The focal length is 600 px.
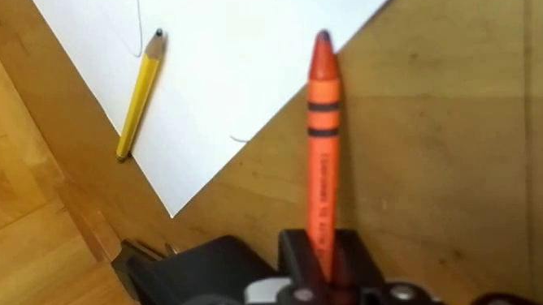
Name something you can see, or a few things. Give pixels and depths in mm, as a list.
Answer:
- yellow wooden pencil [142,94]: 275 mm

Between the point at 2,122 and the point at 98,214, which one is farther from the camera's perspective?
the point at 2,122

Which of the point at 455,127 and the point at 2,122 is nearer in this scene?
the point at 455,127

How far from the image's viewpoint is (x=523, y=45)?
0.355 ft

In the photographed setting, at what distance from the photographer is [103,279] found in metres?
0.60

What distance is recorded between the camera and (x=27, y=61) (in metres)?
0.50

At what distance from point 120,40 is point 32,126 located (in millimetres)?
429

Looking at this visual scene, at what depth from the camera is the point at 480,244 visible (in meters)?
0.14

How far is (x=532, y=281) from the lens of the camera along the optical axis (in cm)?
13.4

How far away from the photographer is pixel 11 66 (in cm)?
58.9

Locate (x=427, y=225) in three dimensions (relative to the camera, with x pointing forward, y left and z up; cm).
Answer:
(15.5, -3.9, -1.9)

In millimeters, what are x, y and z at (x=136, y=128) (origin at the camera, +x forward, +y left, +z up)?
(318, 73, 13)

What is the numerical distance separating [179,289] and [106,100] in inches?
6.23

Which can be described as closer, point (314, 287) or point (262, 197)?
point (314, 287)

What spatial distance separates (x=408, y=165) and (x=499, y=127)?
1.25 inches

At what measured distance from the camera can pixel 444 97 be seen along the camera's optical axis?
0.13m

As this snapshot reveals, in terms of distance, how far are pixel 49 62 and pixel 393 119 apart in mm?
345

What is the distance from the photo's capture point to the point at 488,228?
137mm
